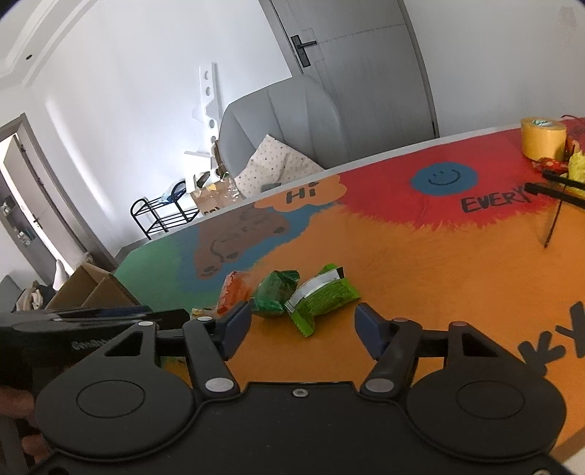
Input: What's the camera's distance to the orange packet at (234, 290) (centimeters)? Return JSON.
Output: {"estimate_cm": 27.8}
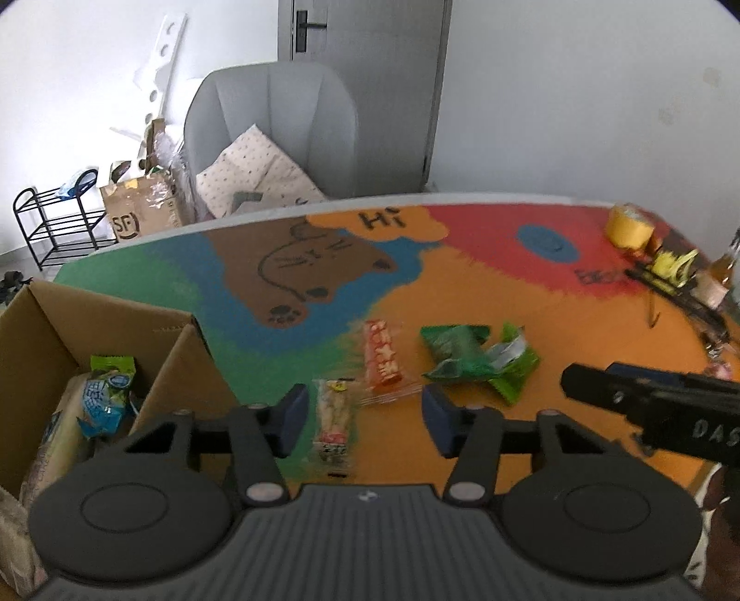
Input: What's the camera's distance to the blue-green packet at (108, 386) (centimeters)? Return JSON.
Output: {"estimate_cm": 15.3}
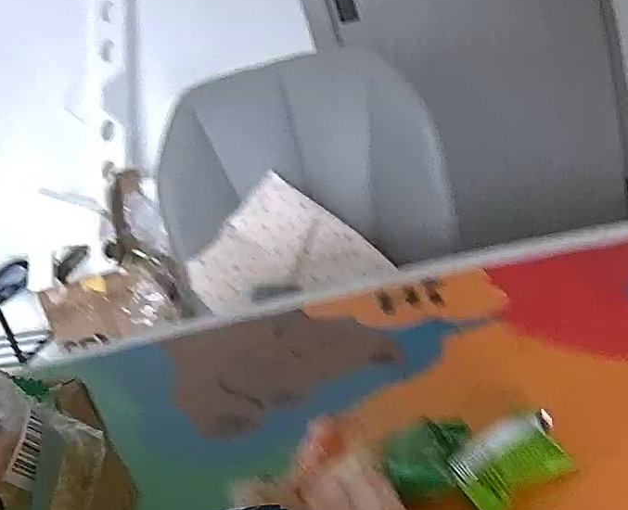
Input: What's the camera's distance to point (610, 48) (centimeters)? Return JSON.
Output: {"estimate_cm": 187.0}
